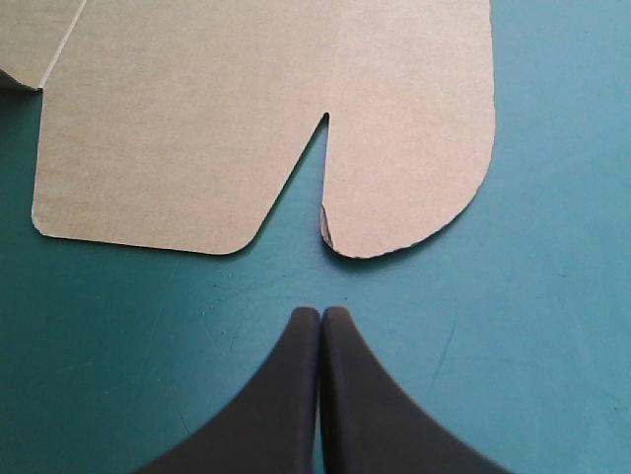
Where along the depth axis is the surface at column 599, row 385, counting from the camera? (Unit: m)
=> 0.225 m
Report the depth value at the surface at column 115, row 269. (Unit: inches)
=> 9.8 in
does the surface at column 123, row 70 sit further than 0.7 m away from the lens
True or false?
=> false
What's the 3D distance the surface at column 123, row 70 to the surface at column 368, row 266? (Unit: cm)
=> 19.4 cm
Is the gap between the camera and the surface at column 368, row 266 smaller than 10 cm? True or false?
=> false
